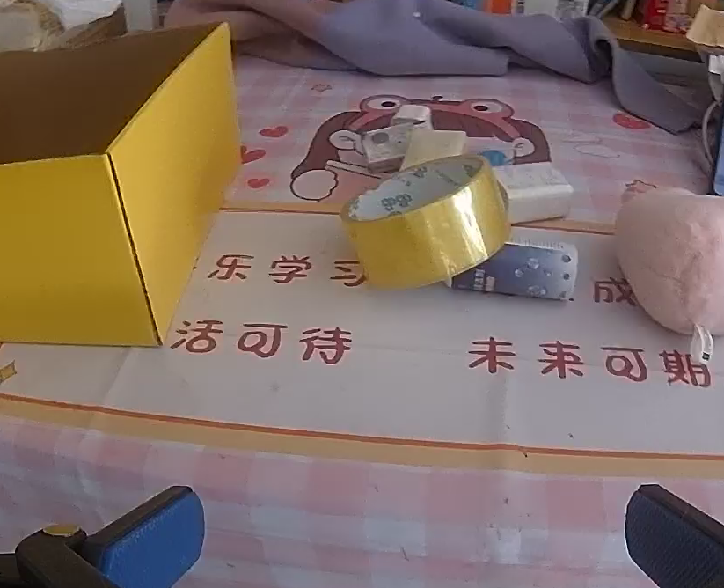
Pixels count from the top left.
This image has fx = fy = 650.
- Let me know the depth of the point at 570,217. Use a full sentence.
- Seen from the camera, the point at 570,217 lies at a depth of 443 mm.
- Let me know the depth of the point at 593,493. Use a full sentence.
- Seen from the camera, the point at 593,493 lies at a depth of 270 mm.
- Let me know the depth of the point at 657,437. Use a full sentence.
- Seen from the camera, the point at 657,437 lies at a depth of 292 mm.
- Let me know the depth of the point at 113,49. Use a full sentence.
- Seen from the camera, the point at 113,49 lies at a depth of 452 mm.
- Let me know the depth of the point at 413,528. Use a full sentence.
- Seen from the camera, the point at 413,528 lies at a depth of 266 mm.
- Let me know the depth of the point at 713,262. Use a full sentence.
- Seen from the camera, the point at 713,262 lies at a depth of 305 mm.
